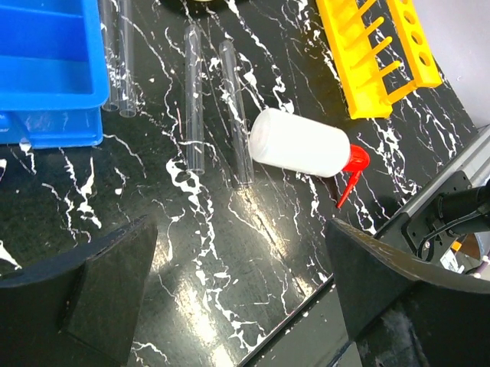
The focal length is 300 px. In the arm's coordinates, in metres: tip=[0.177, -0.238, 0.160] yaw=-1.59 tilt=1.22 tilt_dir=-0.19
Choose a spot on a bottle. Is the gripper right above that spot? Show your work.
Bottle: at (286, 141)
Going straight down, the gripper lands at: (175, 252)
Error right in the image ≈ 0.093 m
Error up in the image ≈ 0.112 m
Image right, in the arm's axes = (cos(yaw), sin(yaw)) = (cos(-1.59), sin(-1.59)) = (-0.019, -1.000)
Image up, in the arm's axes = (-sin(yaw), cos(yaw)) = (1.000, -0.019)
Move = error right × image right + error up × image up = 0.093 × (-0.019, -1.000) + 0.112 × (1.000, -0.019) = (0.110, -0.095) m
New position = tip + move = (0.177, -0.238) + (0.110, -0.095) = (0.287, -0.333) m
Distance to move = √(0.110² + (-0.095)²) = 0.145 m
Lined up (within 0.02 m)? 0.145 ≥ 0.02, so no
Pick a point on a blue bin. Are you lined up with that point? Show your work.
Blue bin: at (53, 73)
Going straight down, the gripper lands at: (175, 252)
Error right in the image ≈ -0.127 m
Error up in the image ≈ 0.154 m
Image right, in the arm's axes = (cos(yaw), sin(yaw)) = (cos(-1.59), sin(-1.59)) = (-0.019, -1.000)
Image up, in the arm's axes = (-sin(yaw), cos(yaw)) = (1.000, -0.019)
Move = error right × image right + error up × image up = -0.127 × (-0.019, -1.000) + 0.154 × (1.000, -0.019) = (0.156, 0.124) m
New position = tip + move = (0.177, -0.238) + (0.156, 0.124) = (0.333, -0.114) m
Distance to move = √(0.156² + 0.124²) = 0.199 m
Lined up (within 0.02 m)? 0.199 ≥ 0.02, so no
